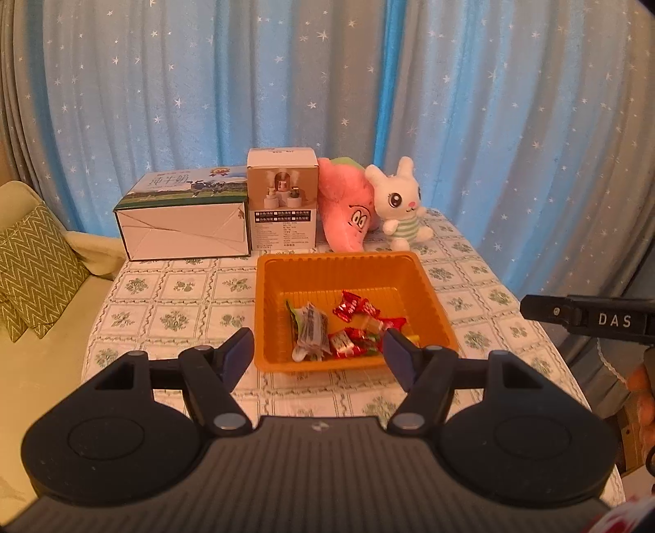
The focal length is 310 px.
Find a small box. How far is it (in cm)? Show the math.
Position in the image: (283, 176)
Endpoints: (248, 199), (316, 198)
Apparent span = sqrt((316 - 248)**2 + (199 - 198)**2) = 68 px
Physical span ~ 13.1 cm
Distance from the camera = focal length * physical span / apparent span = 310 * 13.1 / 68 = 59.7 cm
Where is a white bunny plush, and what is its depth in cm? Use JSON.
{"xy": [399, 208], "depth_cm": 59.1}
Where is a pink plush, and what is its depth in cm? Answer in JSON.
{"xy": [346, 208], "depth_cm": 61.7}
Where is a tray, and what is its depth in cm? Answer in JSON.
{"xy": [392, 280], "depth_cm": 54.2}
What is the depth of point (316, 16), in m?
0.586
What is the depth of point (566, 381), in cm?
37.7
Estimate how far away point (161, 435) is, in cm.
5.1
